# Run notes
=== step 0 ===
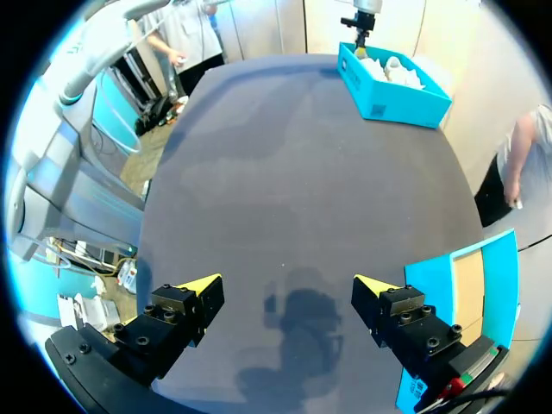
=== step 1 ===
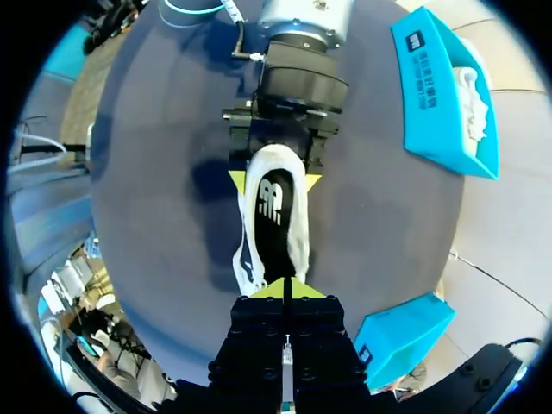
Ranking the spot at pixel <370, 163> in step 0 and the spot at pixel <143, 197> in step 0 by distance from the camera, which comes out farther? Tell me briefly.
It's the spot at pixel <143, 197> in step 0.

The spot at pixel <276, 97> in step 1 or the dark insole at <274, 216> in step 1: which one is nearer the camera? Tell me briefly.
The spot at pixel <276, 97> in step 1 is closest.

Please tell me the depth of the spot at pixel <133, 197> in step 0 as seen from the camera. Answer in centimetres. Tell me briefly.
Close to 60.5cm.

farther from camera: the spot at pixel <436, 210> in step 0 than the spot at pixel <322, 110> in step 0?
nope

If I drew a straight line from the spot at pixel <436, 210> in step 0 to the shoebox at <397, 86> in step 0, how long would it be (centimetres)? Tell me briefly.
Around 32.7cm.

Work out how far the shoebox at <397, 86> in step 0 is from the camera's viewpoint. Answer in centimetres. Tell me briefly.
About 31.9cm from the camera.

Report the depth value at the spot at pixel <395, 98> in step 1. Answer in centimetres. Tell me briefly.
That's 27.0cm.

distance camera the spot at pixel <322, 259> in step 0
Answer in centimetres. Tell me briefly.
32.7cm, roughly.

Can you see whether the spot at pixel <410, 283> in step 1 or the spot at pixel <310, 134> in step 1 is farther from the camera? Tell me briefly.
The spot at pixel <410, 283> in step 1 is further away.

